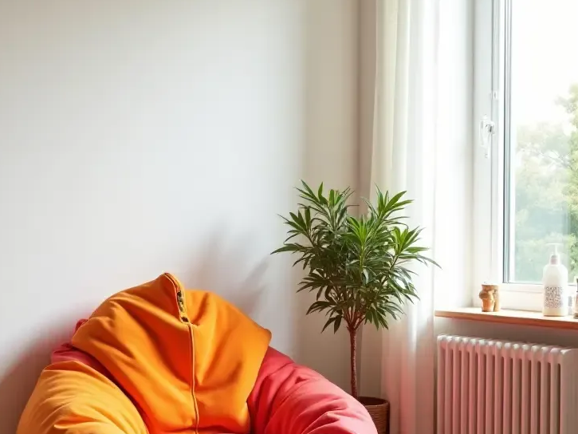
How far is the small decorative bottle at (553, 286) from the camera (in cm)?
327.0
